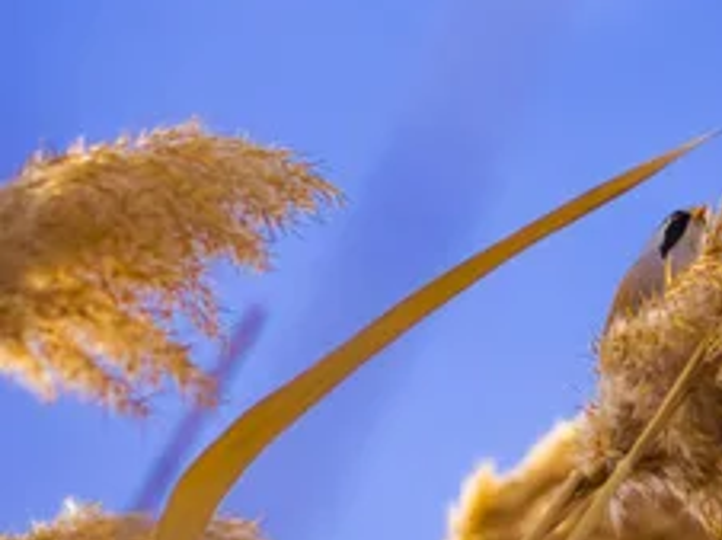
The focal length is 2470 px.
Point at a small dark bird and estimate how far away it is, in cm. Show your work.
Pixel: (662, 260)
Edge pixels: (605, 330), (707, 209)
Span in pixels = sqrt((707 - 605)^2 + (330 - 209)^2) = 158 px
Physical span ≈ 6.3 cm
Distance from the camera = focal length * physical span / span in pixels = 2470 * 6.3 / 158 = 98.5 cm
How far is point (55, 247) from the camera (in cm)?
94.5
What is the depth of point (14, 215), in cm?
93.1
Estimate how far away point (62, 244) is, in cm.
94.6
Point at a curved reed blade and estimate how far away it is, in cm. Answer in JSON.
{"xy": [218, 477], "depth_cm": 84.2}
